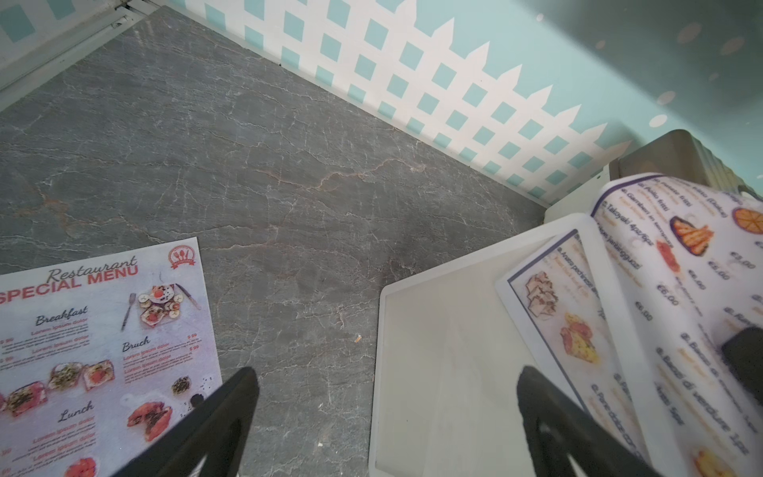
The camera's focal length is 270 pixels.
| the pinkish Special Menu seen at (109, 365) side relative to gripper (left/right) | left |
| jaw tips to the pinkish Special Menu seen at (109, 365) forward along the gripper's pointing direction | 8 centimeters |
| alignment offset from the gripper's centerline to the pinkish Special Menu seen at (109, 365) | left by 21 centimeters / down by 9 centimeters |
